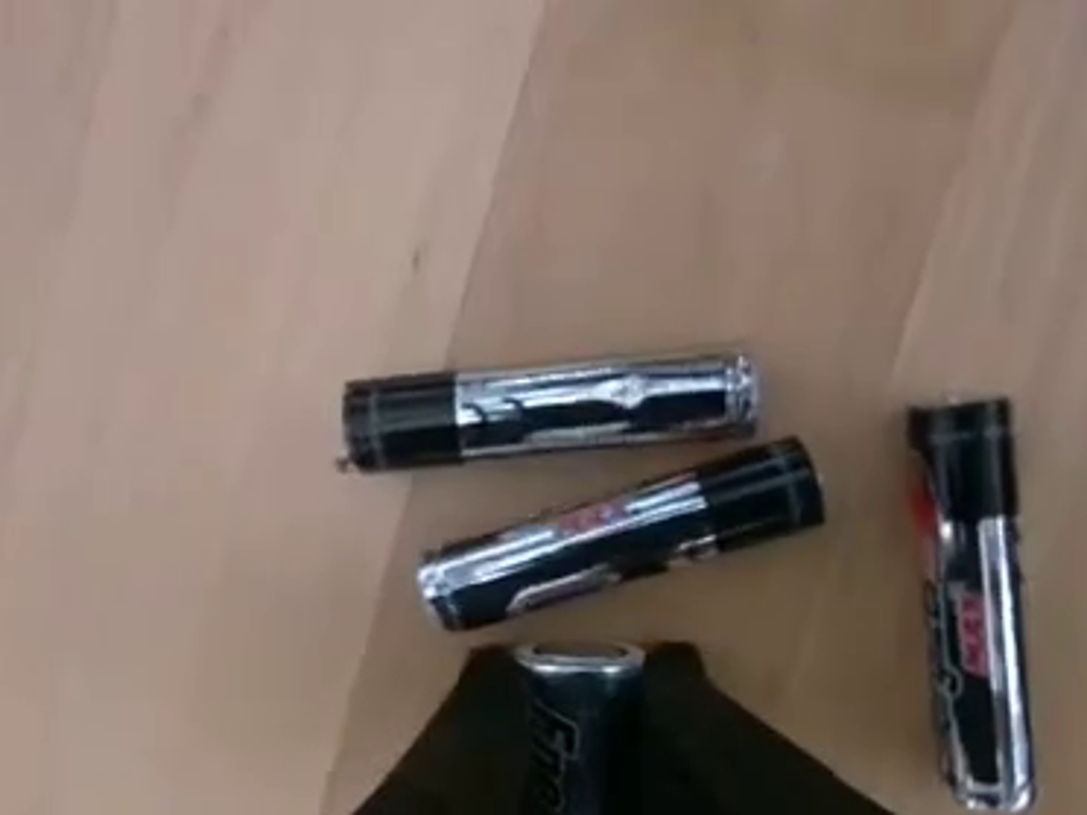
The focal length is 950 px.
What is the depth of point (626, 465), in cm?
8.7
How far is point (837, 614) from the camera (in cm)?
8.7
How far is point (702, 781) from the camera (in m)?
0.075
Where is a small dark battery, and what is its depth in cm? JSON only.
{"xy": [431, 419], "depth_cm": 8.4}
